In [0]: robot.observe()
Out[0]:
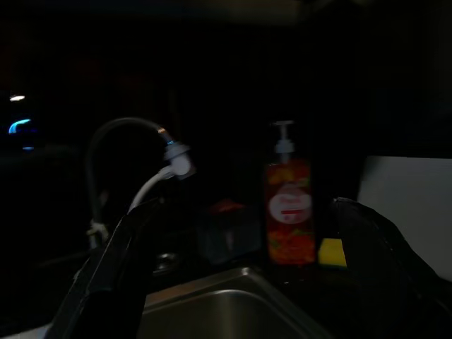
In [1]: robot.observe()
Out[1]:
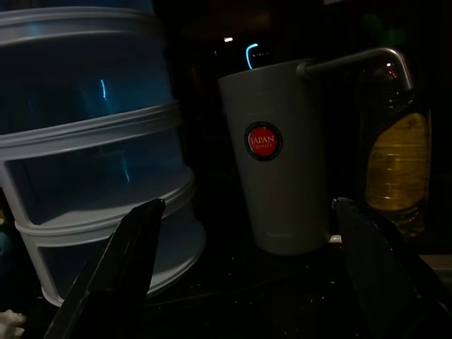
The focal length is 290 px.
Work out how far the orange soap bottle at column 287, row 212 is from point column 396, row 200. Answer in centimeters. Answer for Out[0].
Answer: Approximately 21cm
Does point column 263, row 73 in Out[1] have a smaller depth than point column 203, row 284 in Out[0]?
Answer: Yep
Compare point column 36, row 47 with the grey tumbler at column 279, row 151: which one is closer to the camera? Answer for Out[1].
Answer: Point column 36, row 47
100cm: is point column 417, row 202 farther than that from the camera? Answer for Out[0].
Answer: Nope
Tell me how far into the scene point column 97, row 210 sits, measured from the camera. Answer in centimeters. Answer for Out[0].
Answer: Approximately 49cm
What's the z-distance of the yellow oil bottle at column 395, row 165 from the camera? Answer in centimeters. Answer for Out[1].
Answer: Approximately 36cm
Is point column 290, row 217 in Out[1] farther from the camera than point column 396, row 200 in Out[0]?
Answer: Nope
